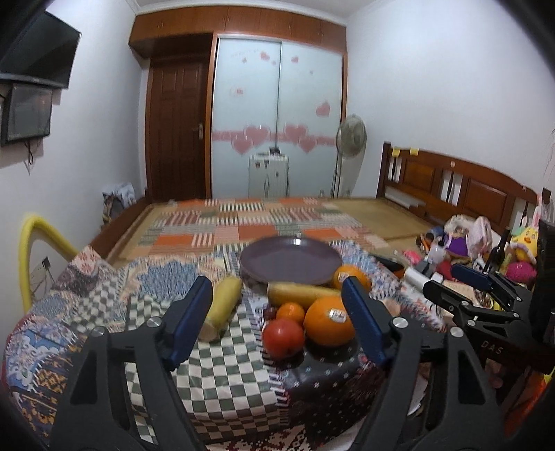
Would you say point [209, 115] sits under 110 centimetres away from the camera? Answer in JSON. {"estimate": false}
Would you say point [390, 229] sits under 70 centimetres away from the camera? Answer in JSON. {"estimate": false}
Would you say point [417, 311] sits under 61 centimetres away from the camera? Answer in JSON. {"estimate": true}
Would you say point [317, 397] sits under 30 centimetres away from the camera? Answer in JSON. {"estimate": true}
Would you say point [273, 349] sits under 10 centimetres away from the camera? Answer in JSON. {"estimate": false}
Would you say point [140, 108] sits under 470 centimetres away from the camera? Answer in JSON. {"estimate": true}
